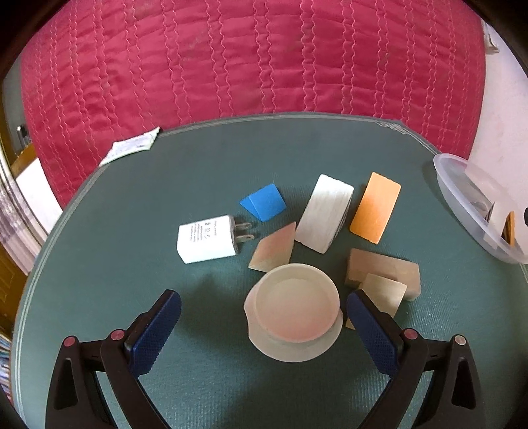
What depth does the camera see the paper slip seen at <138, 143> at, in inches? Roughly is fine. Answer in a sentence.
The camera sees the paper slip seen at <138, 143> at a depth of 14in.
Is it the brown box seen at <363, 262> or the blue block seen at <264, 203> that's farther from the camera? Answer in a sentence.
Between the brown box seen at <363, 262> and the blue block seen at <264, 203>, the more distant from the lens is the blue block.
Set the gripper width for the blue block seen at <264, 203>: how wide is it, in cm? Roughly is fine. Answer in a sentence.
The real width of the blue block seen at <264, 203> is roughly 3cm.
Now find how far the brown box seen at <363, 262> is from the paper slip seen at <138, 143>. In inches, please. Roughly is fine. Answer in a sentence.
From the paper slip seen at <138, 143> to the brown box seen at <363, 262> it is 19in.
